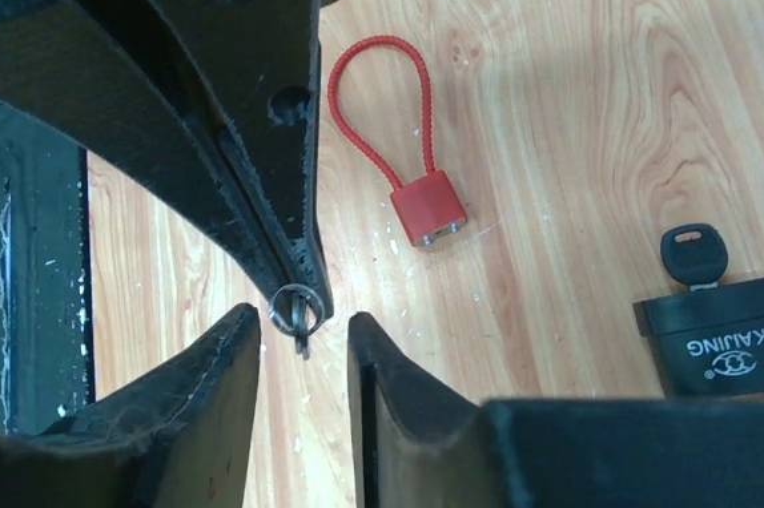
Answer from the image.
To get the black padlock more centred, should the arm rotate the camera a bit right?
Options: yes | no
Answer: yes
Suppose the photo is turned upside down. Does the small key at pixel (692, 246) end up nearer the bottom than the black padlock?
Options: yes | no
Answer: yes
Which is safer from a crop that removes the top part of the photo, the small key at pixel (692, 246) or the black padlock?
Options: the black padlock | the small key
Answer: the black padlock
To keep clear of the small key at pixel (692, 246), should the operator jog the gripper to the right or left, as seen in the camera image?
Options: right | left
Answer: left
